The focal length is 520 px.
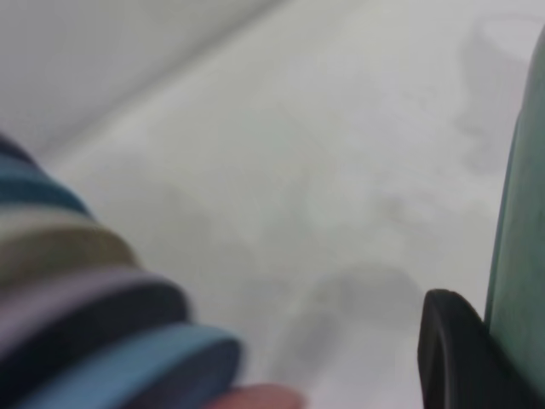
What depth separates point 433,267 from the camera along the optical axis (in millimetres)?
412

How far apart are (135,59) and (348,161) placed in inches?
7.92

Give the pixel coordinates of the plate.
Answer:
(524, 256)

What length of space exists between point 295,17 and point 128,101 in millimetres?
190

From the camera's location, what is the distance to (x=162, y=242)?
39.1cm

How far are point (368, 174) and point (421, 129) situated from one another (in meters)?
0.074

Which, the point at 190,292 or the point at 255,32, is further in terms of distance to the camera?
the point at 255,32

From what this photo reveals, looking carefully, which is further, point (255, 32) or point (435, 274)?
point (255, 32)

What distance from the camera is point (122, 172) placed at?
1.361 feet

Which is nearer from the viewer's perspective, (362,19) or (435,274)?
(435,274)

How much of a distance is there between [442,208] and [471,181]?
0.041 meters

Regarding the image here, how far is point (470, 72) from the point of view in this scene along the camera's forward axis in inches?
20.26

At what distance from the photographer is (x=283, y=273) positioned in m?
0.393

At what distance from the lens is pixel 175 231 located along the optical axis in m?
0.397

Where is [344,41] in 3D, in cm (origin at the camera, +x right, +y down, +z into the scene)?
(6.5, -16.6, 51.4)

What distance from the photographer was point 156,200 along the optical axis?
0.407m

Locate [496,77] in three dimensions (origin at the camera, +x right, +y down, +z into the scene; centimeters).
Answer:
(21.2, -13.0, 51.4)

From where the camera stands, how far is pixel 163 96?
453mm
